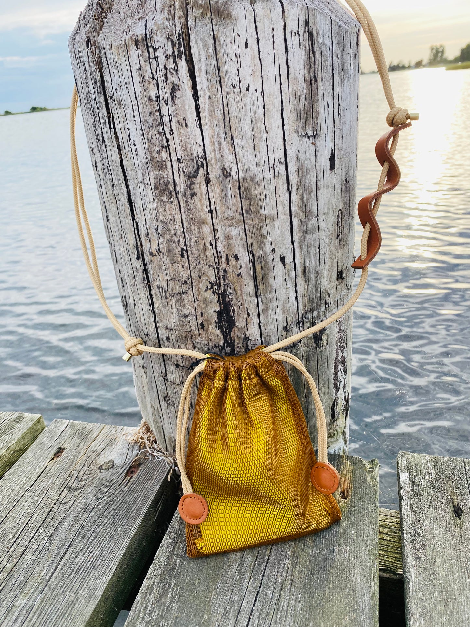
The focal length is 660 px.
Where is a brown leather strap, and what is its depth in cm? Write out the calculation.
Location: (373, 196)
Edges: (362, 267), (395, 127)
Size in the image = √((395 − 362)² + (267 − 127)²) = 144 px
Physical size ≈ 14.9 cm
Distance from the camera = focal length × physical size ÷ size in the image = 660 × 14.9 ÷ 144 = 68.3 cm
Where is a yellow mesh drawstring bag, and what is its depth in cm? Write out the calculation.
Location: (252, 457)
Edges: (244, 355), (256, 545)
Size in the image = √((256 − 244)² + (545 − 355)²) = 190 px
Physical size ≈ 19.6 cm
Distance from the camera = focal length × physical size ÷ size in the image = 660 × 19.6 ÷ 190 = 68.1 cm
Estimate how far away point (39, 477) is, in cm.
80.3
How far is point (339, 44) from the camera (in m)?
0.642
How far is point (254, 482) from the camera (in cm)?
67.2
